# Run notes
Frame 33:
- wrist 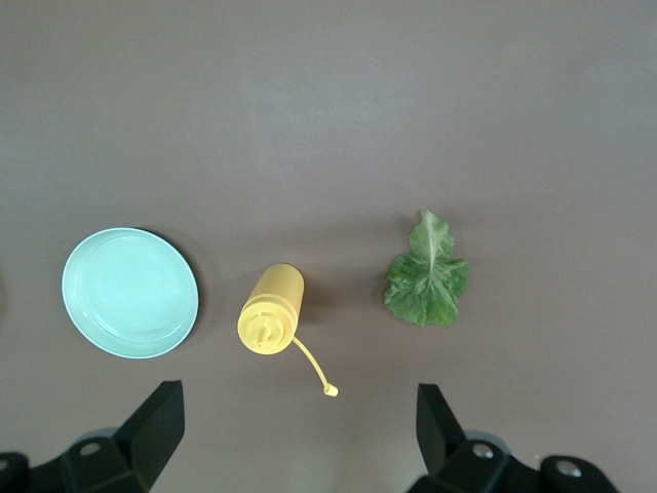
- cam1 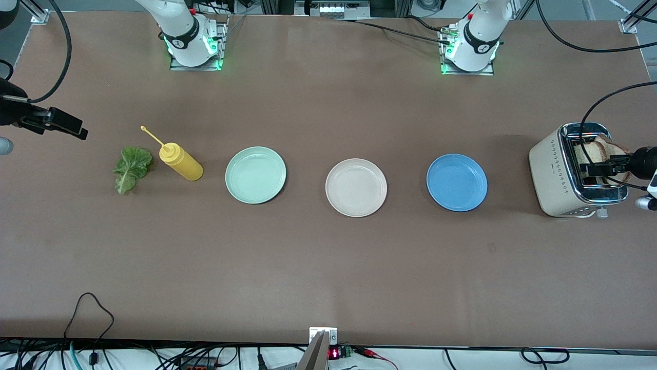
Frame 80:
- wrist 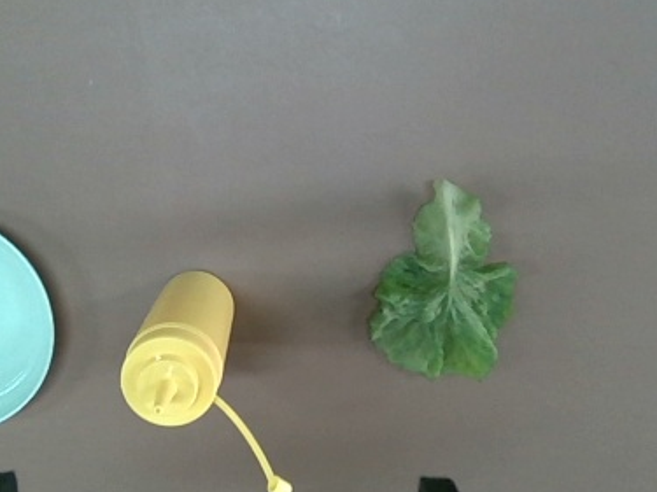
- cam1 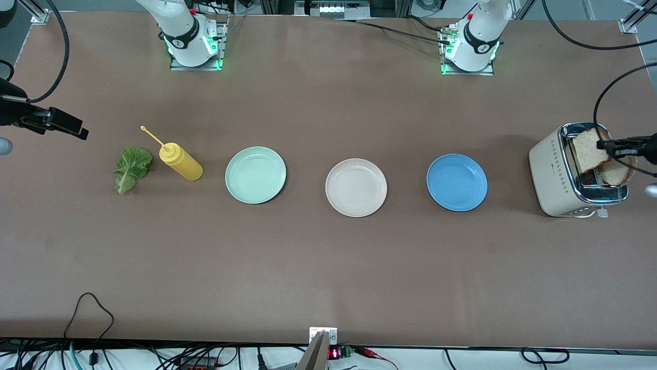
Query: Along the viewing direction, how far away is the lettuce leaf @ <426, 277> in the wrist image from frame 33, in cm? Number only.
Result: 56.2
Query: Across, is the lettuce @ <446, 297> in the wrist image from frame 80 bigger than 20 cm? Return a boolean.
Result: False
